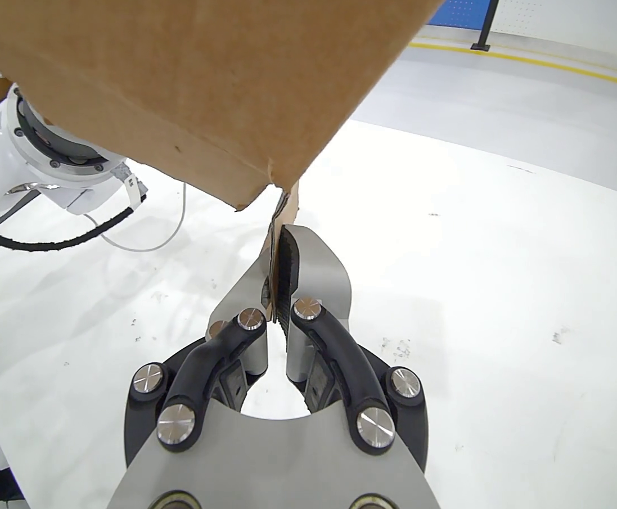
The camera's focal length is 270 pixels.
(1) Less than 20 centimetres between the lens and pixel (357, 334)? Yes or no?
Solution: no
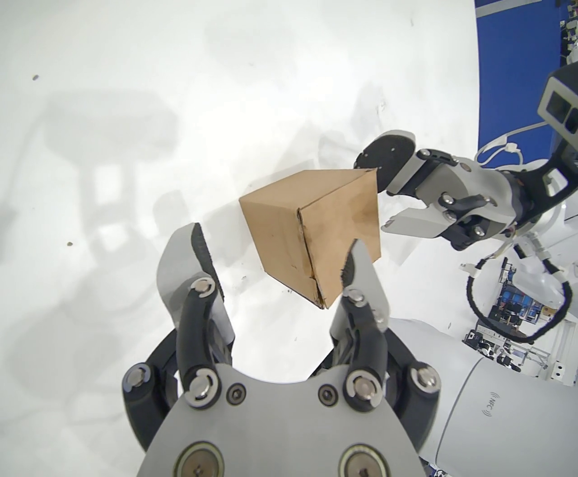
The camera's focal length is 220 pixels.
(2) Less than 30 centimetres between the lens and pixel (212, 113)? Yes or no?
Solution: yes
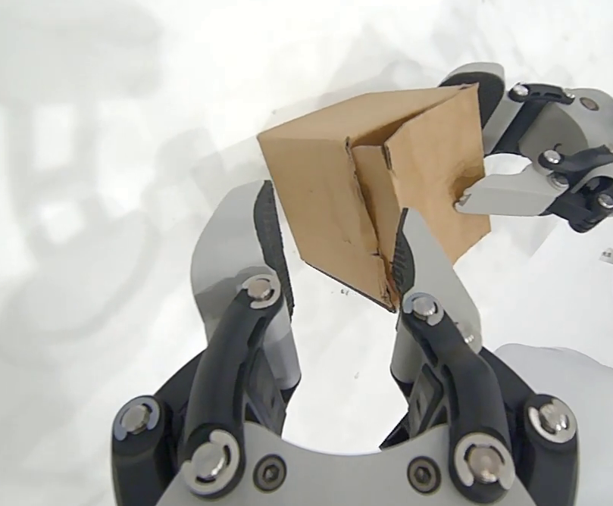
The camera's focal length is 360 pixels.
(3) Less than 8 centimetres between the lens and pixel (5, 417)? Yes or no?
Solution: no
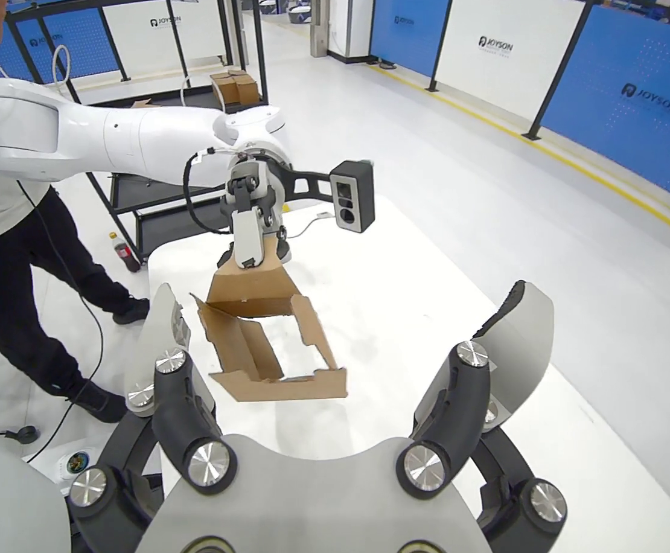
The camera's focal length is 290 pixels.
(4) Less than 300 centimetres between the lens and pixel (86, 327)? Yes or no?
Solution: yes
